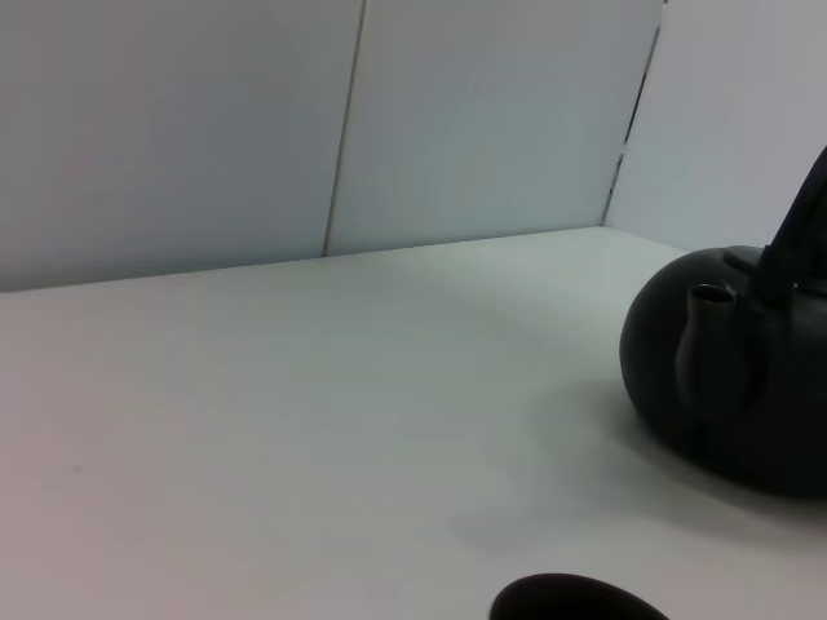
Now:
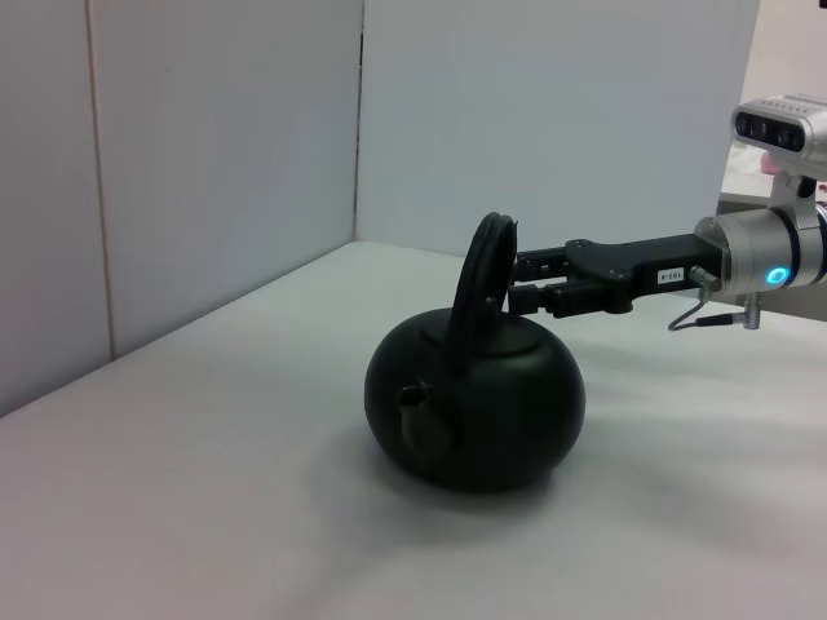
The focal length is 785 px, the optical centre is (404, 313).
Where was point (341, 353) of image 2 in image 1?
[580, 311]
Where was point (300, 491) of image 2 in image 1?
[516, 422]
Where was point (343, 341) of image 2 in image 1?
[582, 302]
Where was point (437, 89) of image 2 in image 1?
[747, 60]
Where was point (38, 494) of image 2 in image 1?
[216, 343]
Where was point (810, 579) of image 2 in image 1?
out of view
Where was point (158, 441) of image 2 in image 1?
[357, 333]
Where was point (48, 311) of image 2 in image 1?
[275, 175]
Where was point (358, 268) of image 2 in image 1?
[605, 248]
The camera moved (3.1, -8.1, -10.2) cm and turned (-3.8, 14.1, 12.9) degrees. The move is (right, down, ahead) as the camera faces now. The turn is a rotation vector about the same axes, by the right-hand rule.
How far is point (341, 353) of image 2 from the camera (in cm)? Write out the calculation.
In image 1: (580, 311)
Lens distortion: small
Without the rotation = (580, 311) rotated by (3.8, -14.1, -12.9) degrees = (375, 243)
Parallax in y = 243 - 353 = -110 px
Pixels from centre = 243 - 313 = -70 px
Depth = (focal length × move down - pixels from centre × move ahead) / parallax = (785 × (-8.1) - (-70) × (-10.2)) / (-110) = (-6358.5 - 714) / (-110) = -7072.5 / (-110) = 64.3 cm
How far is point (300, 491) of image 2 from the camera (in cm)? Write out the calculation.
In image 1: (516, 422)
Lens distortion: small
Without the rotation = (516, 422) rotated by (3.8, -14.1, -12.9) degrees = (339, 363)
Parallax in y = 363 - 491 = -128 px
Pixels from centre = 363 - 313 = 50 px
Depth = (focal length × move down - pixels from centre × move ahead) / parallax = (785 × (-8.1) - 50 × (-10.2)) / (-128) = (-6358.5 - (-510)) / (-128) = -5848.5 / (-128) = 45.7 cm
